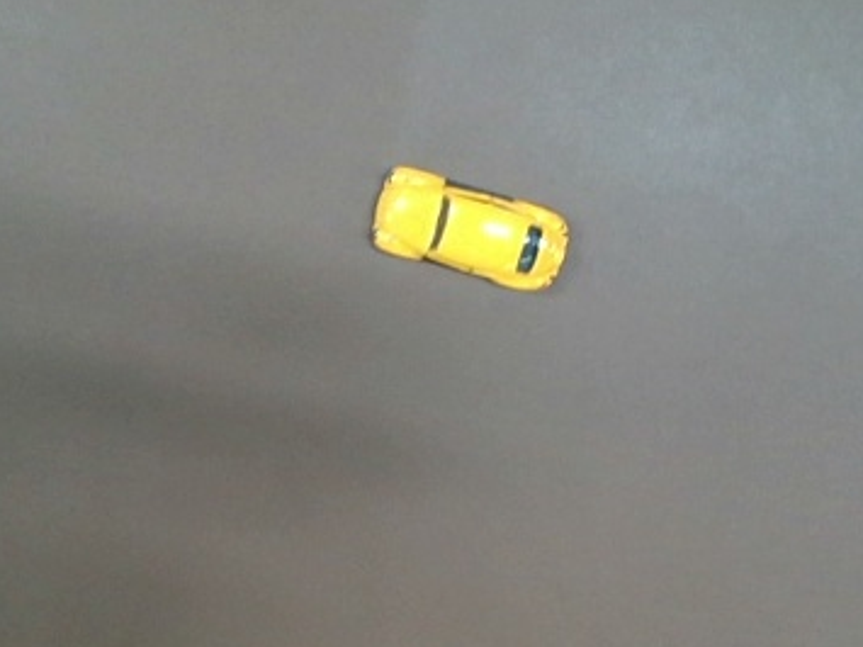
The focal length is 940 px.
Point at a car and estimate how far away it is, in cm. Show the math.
Pixel: (472, 232)
Opposite edges: (378, 204), (565, 258)
Size in pixels = √((565 - 378)² + (258 - 204)²) = 195 px
Actual size ≈ 10.5 cm
Distance = focal length × actual size / size in pixels = 940 × 10.5 / 195 = 50.6 cm
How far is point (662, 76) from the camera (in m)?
0.506
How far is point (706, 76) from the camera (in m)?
0.505
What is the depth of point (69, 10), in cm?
51.5
